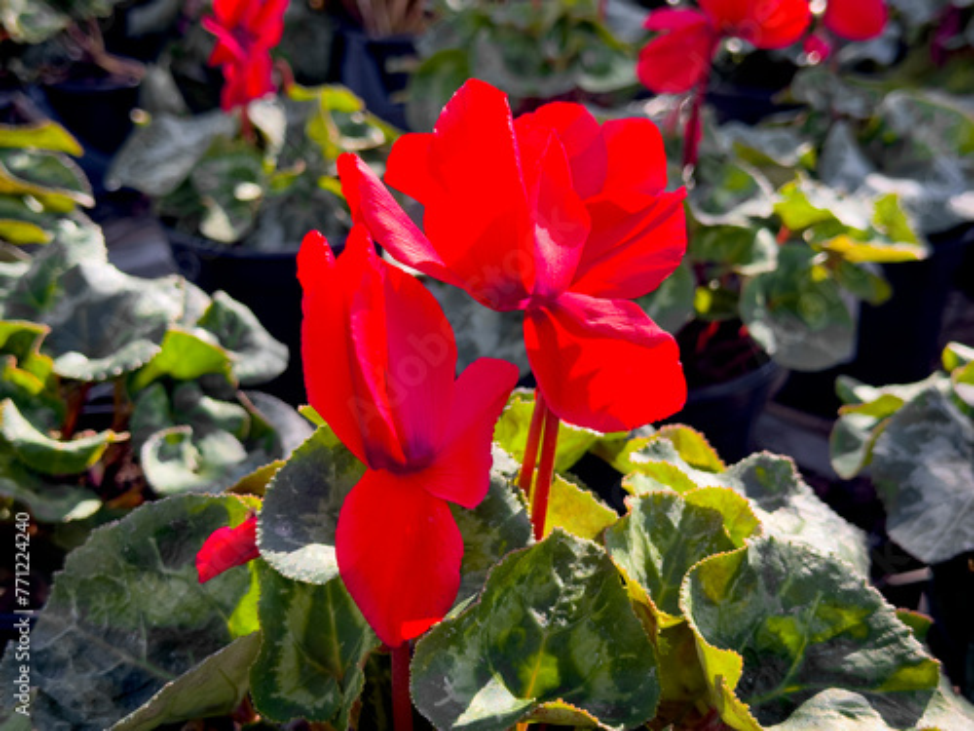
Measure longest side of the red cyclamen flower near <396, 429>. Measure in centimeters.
6.3 cm
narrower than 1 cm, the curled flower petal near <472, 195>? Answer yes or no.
no
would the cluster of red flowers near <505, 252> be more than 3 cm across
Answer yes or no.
yes
